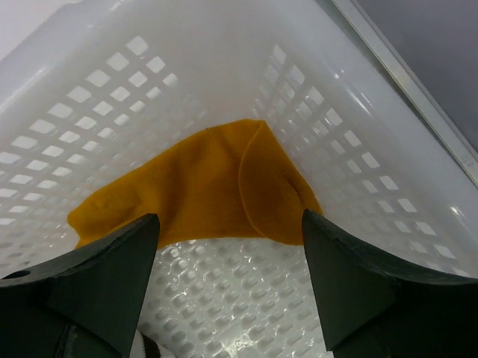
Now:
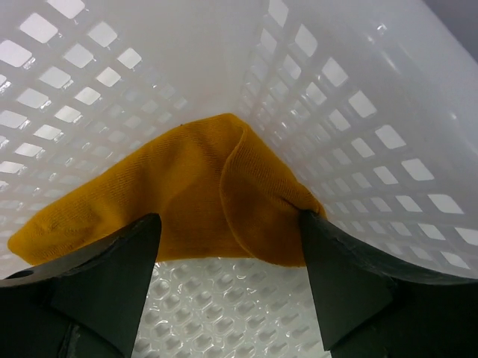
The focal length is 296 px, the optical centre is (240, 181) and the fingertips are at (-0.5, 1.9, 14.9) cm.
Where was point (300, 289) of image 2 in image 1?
[297, 267]
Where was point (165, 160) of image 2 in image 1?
[190, 159]
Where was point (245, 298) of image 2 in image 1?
[251, 275]
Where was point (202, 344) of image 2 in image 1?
[213, 315]
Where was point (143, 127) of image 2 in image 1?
[172, 132]
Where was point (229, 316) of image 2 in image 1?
[237, 290]
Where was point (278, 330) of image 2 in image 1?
[277, 302]
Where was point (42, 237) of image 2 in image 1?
[96, 213]
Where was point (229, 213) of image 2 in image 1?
[245, 199]
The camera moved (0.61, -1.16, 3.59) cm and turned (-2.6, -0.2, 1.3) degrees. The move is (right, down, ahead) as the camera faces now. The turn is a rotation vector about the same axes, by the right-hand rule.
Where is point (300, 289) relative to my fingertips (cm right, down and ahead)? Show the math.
Match in image 1: (297, 267)
Lens distortion: small
With the camera's turn undone = (297, 267) rotated by (2.6, 0.2, -1.3) degrees = (299, 251)
Disparity in y = 251 - 289 = -38 px
Pixels from centre = 251 - 181 = 70 px
Depth = (focal length * move down - pixels from centre * move ahead) / disparity = (296 * (-1.16) - 70 * 3.59) / (-38) = (-343.36 - 251.3) / (-38) = -594.66 / (-38) = 15.6 cm
Right of the camera = (x - centre x) * depth / focal length = (300 - 240) * 15.6 / 296 = 3.2 cm
Down from the camera = (y - centre y) * depth / focal length = (289 - 181) * 15.6 / 296 = 5.7 cm
From the fingertips = (right, down, depth) - fingertips = (3.2, 5.7, 15.6) - (-0.5, 1.9, 14.9) = (3.7, 3.8, 0.7) cm
Between the fingers? no
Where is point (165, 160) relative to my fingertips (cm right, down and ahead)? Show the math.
Match in image 1: (190, 159)
Lens distortion: small
With the camera's turn undone = (190, 159) rotated by (2.6, 0.2, -1.3) degrees = (190, 147)
Disparity in x = 190 - 165 = 25 px
Pixels from centre = 190 - 240 = -50 px
Depth = (focal length * move right - pixels from centre * move ahead) / disparity = (296 * 0.61 - (-50) * 3.59) / 25 = (180.56 - (-179.5)) / 25 = 360.06 / 25 = 14.4 cm
Right of the camera = (x - centre x) * depth / focal length = (165 - 240) * 14.4 / 296 = -3.6 cm
Down from the camera = (y - centre y) * depth / focal length = (160 - 181) * 14.4 / 296 = -1.0 cm
From the fingertips = (right, down, depth) - fingertips = (-3.6, -1.0, 14.4) - (-0.5, 1.9, 14.9) = (-3.1, -2.9, -0.5) cm
Between the fingers? no
